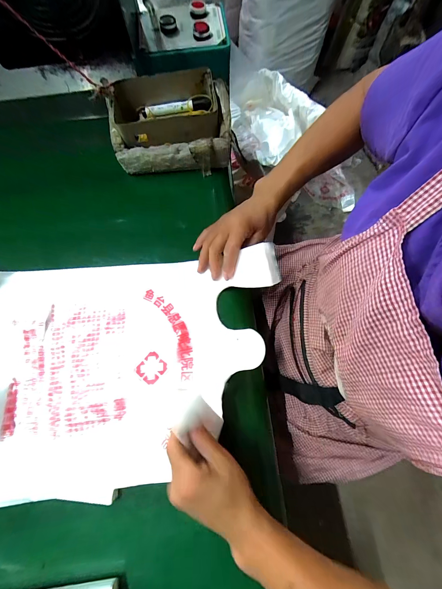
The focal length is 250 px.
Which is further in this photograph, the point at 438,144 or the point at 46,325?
the point at 46,325

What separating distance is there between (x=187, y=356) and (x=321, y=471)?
30.8cm

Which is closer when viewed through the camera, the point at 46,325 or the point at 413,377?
the point at 413,377

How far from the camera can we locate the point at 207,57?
0.445m

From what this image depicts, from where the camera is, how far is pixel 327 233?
1.184 meters

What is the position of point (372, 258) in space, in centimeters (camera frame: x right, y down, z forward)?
(14.3, -3.4, 23.9)

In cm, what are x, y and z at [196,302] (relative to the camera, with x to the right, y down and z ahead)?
(-3.8, 1.2, 38.6)

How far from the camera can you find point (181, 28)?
43.7 centimetres

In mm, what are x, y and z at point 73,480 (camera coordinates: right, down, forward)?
(-182, 230, 312)

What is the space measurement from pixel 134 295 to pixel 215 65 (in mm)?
443

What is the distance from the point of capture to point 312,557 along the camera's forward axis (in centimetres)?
22.6

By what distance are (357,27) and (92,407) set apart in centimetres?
192.0

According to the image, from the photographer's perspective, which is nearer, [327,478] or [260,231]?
[260,231]

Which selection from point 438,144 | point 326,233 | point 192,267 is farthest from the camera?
point 326,233

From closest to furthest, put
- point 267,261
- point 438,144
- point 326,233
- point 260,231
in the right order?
point 438,144 < point 267,261 < point 260,231 < point 326,233

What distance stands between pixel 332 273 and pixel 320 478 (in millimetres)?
363

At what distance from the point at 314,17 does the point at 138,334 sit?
1485 millimetres

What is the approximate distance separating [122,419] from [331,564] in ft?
0.867

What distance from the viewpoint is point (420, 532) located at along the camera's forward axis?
2.735 ft

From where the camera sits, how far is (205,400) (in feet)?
1.075

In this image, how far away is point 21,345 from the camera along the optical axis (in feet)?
1.186

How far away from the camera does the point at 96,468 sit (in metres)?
0.317

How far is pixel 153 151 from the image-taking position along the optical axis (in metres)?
0.421
